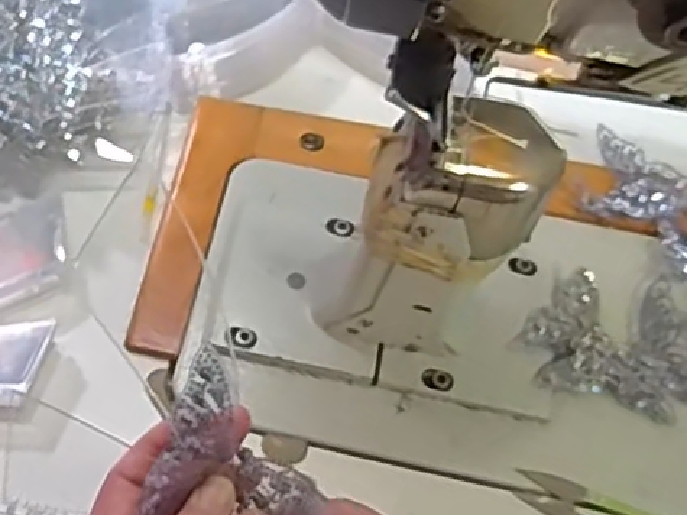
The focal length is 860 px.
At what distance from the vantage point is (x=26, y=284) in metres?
0.491

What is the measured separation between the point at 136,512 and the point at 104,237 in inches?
8.91

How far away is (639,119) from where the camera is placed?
0.650m

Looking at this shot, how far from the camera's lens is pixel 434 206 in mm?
373

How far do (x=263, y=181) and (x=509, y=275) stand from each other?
165 mm

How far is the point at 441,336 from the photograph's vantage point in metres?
0.492

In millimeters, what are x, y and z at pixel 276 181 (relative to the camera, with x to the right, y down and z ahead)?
(-44, -50, 554)

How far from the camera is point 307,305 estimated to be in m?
0.504

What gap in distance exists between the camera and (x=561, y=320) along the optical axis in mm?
520

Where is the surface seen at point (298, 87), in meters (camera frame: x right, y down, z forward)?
(-0.035, -0.131, 0.646)

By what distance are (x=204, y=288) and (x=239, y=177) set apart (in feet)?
0.273

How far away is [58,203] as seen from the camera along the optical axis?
1.734 feet

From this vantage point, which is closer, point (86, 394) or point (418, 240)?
point (418, 240)

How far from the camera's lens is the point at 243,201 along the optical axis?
542 mm

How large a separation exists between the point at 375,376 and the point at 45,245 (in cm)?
21.2

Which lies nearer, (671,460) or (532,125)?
(532,125)

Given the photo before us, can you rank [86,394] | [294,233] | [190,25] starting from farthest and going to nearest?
[190,25], [294,233], [86,394]

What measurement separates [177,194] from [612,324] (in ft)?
0.917

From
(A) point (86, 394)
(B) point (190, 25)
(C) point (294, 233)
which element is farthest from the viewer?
(B) point (190, 25)

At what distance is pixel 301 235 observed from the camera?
53.0 centimetres

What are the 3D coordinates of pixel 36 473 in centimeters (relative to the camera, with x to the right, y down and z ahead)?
(-16.0, 11.1, 44.3)

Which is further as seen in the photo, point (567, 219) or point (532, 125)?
point (567, 219)

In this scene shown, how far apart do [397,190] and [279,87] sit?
0.295 meters
